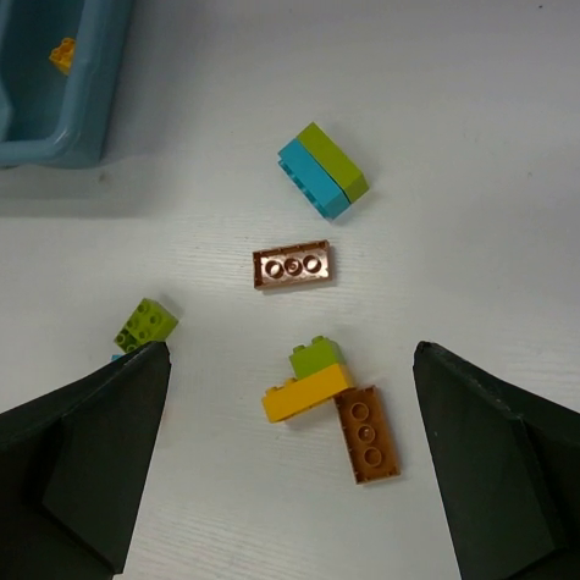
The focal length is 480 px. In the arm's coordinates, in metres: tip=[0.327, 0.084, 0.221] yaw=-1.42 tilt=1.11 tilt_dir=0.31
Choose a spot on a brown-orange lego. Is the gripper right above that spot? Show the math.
Brown-orange lego: at (362, 418)
Where the gripper would land: (385, 378)
Gap right in the picture ≈ -0.017 m
Gap up in the picture ≈ -0.029 m
Picture right, in the arm's axes = (cos(yaw), sin(yaw)) = (cos(-1.42), sin(-1.42)) = (0.150, -0.989)
Picture up, in the arm's axes = (-sin(yaw), cos(yaw)) = (0.989, 0.150)
Move = gap right · picture right + gap up · picture up = -0.017 · (0.150, -0.989) + (-0.029) · (0.989, 0.150) = (-0.031, 0.012) m
New position = tip + move = (0.327, 0.084) + (-0.031, 0.012) = (0.296, 0.096) m
Distance to move = √((-0.031)² + 0.012²) = 0.033 m
Lined up (within 0.02 m)? 0.033 ≥ 0.02, so no
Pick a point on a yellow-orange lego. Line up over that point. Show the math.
Yellow-orange lego: at (288, 399)
Where the gripper would land: (385, 378)
Gap right in the picture ≈ -0.064 m
Gap up in the picture ≈ -0.016 m
Picture right, in the arm's axes = (cos(yaw), sin(yaw)) = (cos(-1.42), sin(-1.42)) = (0.150, -0.989)
Picture up, in the arm's axes = (-sin(yaw), cos(yaw)) = (0.989, 0.150)
Move = gap right · picture right + gap up · picture up = -0.064 · (0.150, -0.989) + (-0.016) · (0.989, 0.150) = (-0.025, 0.061) m
New position = tip + move = (0.327, 0.084) + (-0.025, 0.061) = (0.302, 0.145) m
Distance to move = √((-0.025)² + 0.061²) = 0.066 m
Lined up before the move (within 0.02 m)? 0.066 ≥ 0.02, so no
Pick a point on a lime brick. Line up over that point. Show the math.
Lime brick: at (315, 141)
Where the gripper would land: (385, 378)
Gap right in the picture ≈ -0.040 m
Gap up in the picture ≈ 0.181 m
Picture right, in the arm's axes = (cos(yaw), sin(yaw)) = (cos(-1.42), sin(-1.42)) = (0.150, -0.989)
Picture up, in the arm's axes = (-sin(yaw), cos(yaw)) = (0.989, 0.150)
Move = gap right · picture right + gap up · picture up = -0.040 · (0.150, -0.989) + 0.181 · (0.989, 0.150) = (0.173, 0.067) m
New position = tip + move = (0.327, 0.084) + (0.173, 0.067) = (0.500, 0.151) m
Distance to move = √(0.173² + 0.067²) = 0.186 m
Lined up before the move (within 0.02 m)? 0.186 ≥ 0.02, so no
